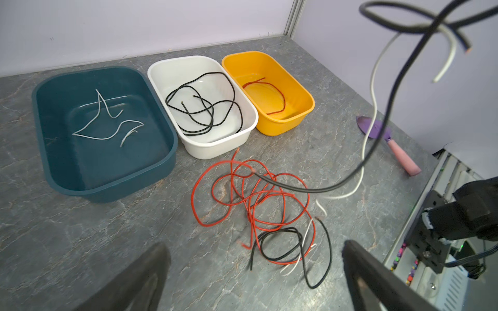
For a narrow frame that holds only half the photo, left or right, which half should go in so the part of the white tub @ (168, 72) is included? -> Left.
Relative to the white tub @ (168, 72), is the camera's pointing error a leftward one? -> No.
